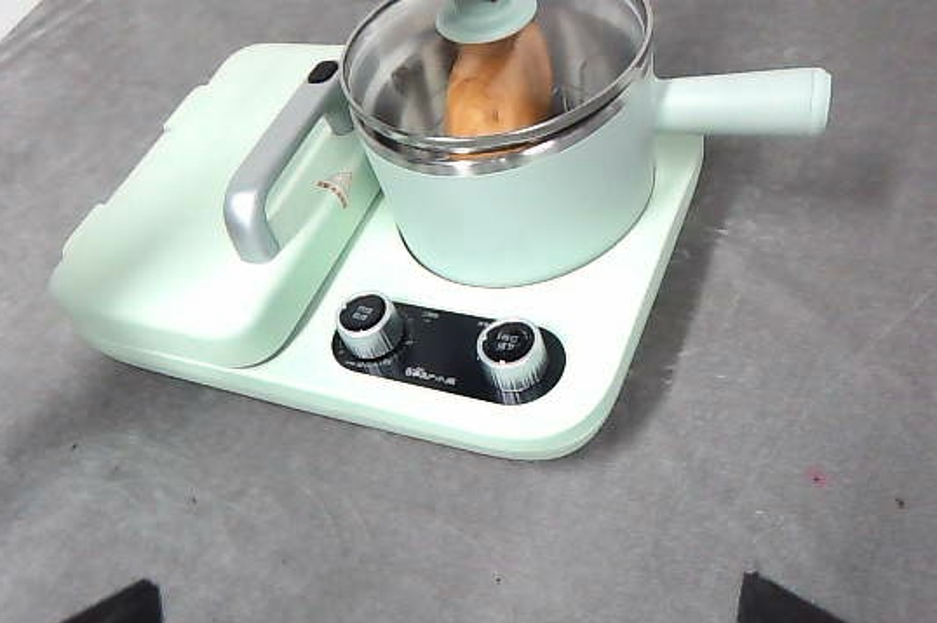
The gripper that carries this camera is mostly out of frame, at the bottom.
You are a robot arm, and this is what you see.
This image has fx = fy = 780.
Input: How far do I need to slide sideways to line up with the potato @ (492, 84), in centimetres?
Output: Right by 2.1 cm
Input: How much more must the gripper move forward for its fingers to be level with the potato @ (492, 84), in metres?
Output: Approx. 0.322 m
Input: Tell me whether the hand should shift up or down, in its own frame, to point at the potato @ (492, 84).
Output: Up
